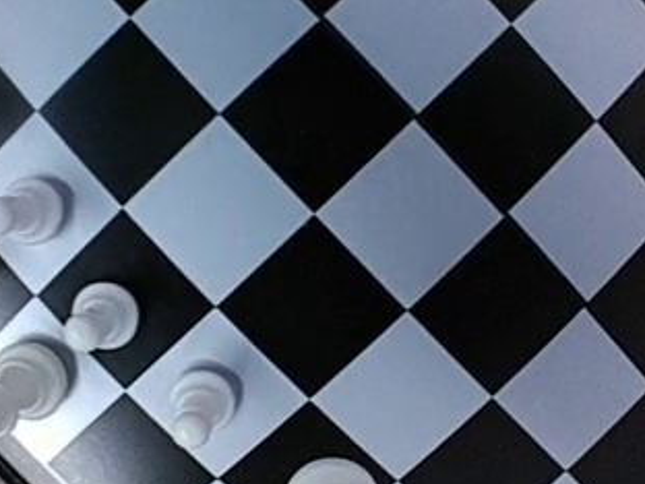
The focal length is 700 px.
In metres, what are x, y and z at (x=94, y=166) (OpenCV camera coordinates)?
(-0.053, -0.017, 0.158)

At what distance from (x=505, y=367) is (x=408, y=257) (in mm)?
37

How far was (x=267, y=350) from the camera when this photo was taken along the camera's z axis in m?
0.16

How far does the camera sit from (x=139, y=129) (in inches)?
6.18

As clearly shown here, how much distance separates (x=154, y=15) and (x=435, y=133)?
7.1 centimetres

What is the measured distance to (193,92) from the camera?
0.16m

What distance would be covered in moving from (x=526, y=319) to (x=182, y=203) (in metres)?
0.09

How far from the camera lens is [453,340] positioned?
0.17m

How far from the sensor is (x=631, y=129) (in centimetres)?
16.1

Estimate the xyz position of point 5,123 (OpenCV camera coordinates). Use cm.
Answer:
(-7.7, -2.7, 15.6)

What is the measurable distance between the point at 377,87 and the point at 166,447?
0.10m

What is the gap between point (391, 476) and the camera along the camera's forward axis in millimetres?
169

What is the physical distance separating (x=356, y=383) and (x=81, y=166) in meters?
0.08

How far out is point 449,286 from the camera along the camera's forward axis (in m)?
0.16

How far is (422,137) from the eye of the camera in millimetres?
159

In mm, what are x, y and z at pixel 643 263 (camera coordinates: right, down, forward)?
(81, 7, 165)

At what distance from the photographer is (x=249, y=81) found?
157 millimetres

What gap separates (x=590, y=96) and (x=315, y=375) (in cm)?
9.4
